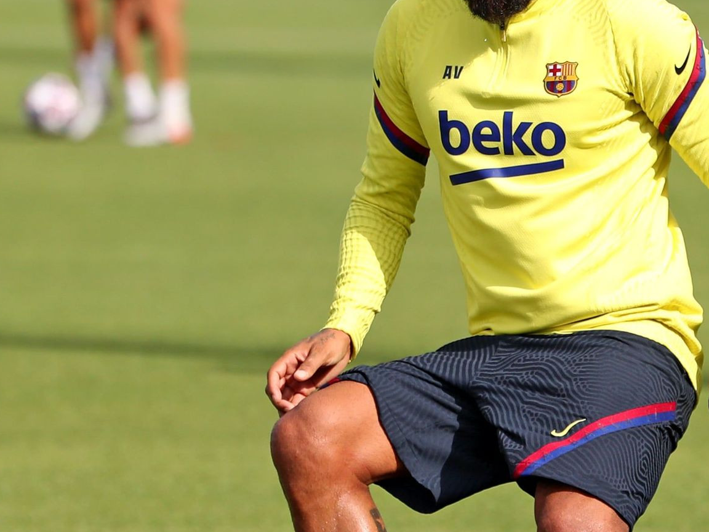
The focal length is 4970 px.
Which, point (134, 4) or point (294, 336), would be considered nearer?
point (294, 336)

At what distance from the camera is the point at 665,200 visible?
9.67m

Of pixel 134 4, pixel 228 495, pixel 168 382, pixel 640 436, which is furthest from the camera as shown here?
pixel 134 4

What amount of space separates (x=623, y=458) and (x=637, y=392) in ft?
0.51

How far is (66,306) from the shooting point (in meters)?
20.9

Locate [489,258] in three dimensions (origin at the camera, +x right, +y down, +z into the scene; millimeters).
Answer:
(265, -14, 9747)

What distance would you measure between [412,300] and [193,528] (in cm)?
728

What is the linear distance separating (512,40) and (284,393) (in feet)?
2.65

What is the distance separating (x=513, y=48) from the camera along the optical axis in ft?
31.3

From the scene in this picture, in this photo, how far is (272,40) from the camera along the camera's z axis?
144ft

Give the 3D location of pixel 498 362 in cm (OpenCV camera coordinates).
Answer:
(28, 19, 957)

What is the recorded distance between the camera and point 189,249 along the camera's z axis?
936 inches

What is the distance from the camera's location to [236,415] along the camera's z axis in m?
17.1

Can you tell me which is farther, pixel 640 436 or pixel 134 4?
pixel 134 4

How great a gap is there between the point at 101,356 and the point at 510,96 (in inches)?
378

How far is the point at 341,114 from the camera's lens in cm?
3392

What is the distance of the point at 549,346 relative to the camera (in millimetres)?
9579

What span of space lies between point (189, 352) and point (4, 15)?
2811cm

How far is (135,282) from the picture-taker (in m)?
22.1

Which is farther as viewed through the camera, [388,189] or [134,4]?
[134,4]

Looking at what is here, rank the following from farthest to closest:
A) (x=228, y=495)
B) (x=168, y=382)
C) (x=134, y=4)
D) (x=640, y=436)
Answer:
(x=134, y=4) → (x=168, y=382) → (x=228, y=495) → (x=640, y=436)

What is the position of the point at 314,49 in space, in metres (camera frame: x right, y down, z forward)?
(-0.34, -1.85, 42.56)

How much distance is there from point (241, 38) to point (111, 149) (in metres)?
13.8
